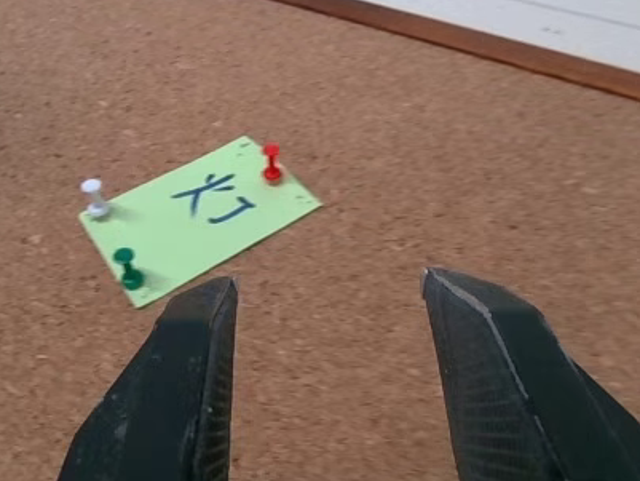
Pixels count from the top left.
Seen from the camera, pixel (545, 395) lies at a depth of 6.6 centimetres.
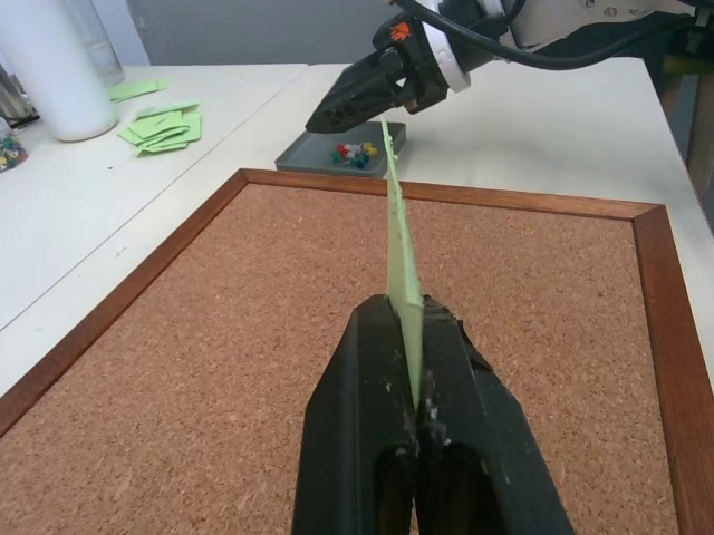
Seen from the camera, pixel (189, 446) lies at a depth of 17.8 centimetres.
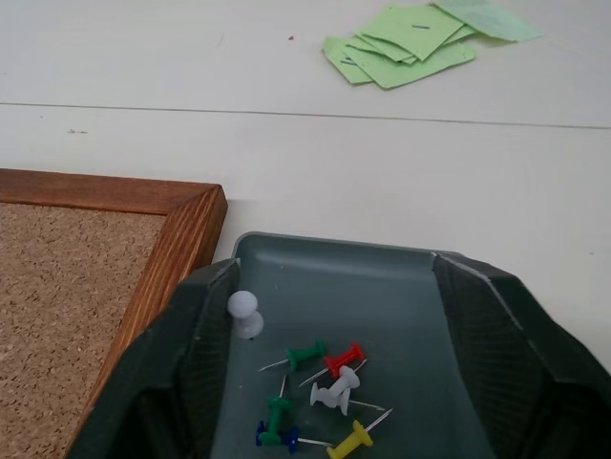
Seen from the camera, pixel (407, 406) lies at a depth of 12.8 centimetres.
